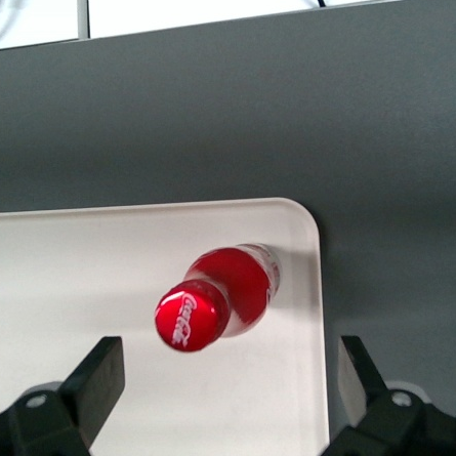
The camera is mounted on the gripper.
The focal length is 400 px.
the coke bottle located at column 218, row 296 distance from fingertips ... 2.1 cm.
